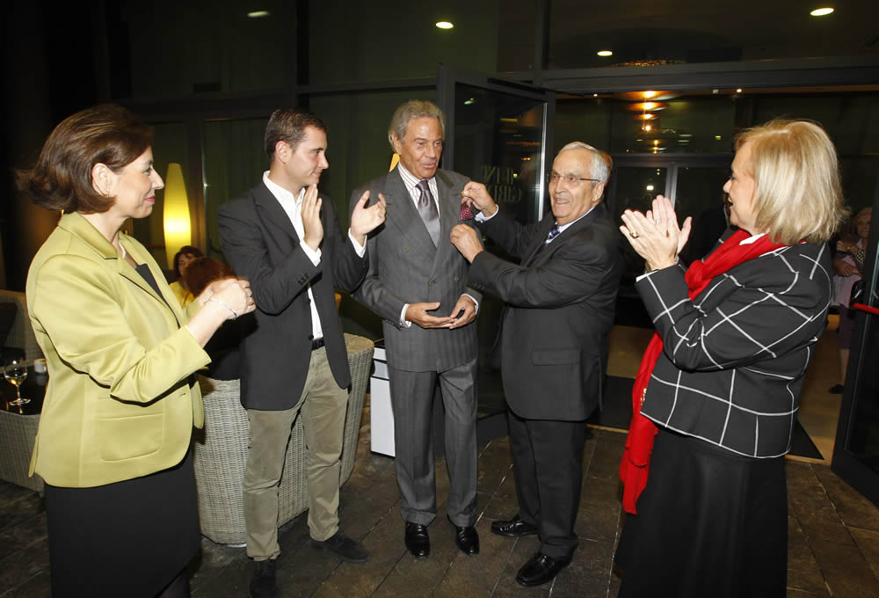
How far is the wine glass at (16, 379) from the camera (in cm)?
311.1
